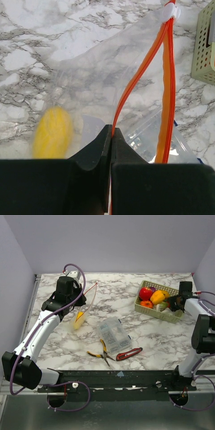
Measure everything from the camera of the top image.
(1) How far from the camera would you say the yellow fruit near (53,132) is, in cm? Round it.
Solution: 31
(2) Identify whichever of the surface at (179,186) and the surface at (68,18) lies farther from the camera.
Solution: surface at (68,18)
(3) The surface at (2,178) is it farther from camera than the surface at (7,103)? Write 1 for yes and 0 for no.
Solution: 0
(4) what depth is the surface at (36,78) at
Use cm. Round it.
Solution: 36
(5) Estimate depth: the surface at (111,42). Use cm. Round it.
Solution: 40
